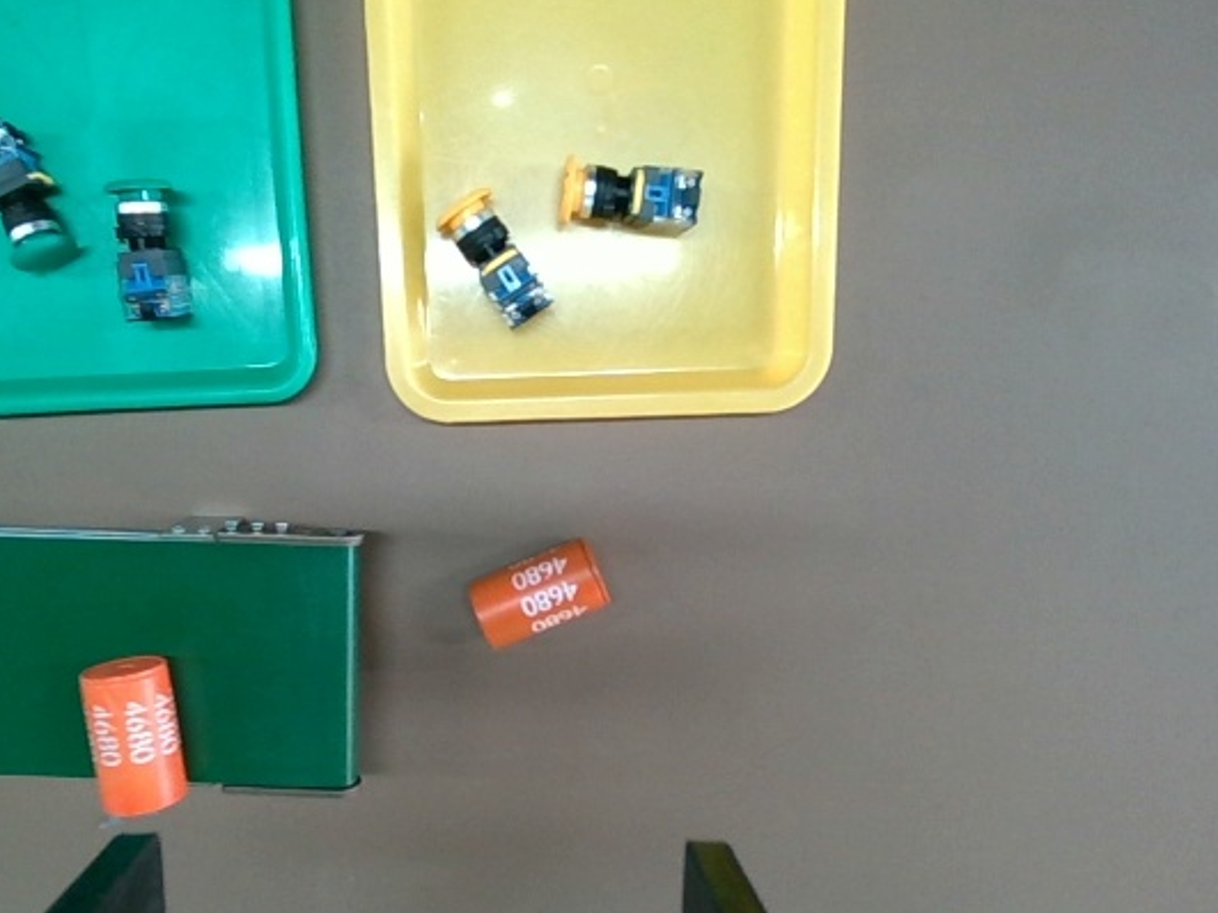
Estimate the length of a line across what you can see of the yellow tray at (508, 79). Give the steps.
True size ≈ 26.6 cm
Edge pixels: (379, 204), (836, 204)
Size in pixels = 836 - 379 = 457 px
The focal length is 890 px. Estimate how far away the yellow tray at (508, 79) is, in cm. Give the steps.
Depth = focal length * true size / size in pixels = 890 * 26.6 / 457 = 51.8 cm
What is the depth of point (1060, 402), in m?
0.55
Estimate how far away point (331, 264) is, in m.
0.54
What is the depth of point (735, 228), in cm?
53.4
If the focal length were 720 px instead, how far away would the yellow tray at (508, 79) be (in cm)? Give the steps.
Depth = focal length * true size / size in pixels = 720 * 26.6 / 457 = 41.9 cm
